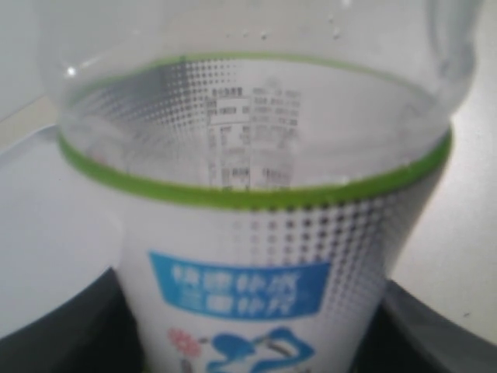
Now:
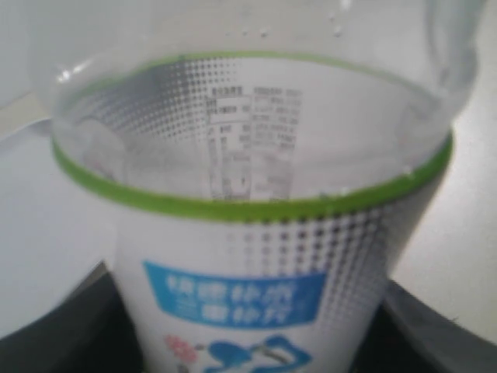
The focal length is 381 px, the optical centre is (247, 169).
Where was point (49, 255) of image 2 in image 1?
[58, 259]
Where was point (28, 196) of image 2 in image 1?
[36, 202]
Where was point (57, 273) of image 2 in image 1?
[66, 277]
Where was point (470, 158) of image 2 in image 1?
[478, 151]
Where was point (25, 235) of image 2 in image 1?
[33, 240]
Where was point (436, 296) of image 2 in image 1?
[447, 291]
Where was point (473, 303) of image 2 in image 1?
[485, 297]
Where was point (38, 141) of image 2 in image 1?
[44, 146]
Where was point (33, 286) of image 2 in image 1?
[43, 290]
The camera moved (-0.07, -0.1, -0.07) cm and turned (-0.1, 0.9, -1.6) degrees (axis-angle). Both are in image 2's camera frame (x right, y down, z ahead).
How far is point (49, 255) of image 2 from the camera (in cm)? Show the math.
In image 1: (58, 259)
Lens distortion: small
Without the rotation = (58, 259) rotated by (0.1, -0.9, 1.6) degrees = (48, 254)
Disparity in x = 48 − 49 = -1 px, too small to triangulate
Estimated depth ≈ 25.4 cm
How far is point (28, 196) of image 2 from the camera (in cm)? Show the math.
In image 1: (36, 202)
Lens distortion: small
Without the rotation = (36, 202) rotated by (0.1, -0.9, 1.6) degrees = (27, 196)
Disparity in x = 27 − 28 = -1 px, too small to triangulate
Estimated depth ≈ 30.9 cm
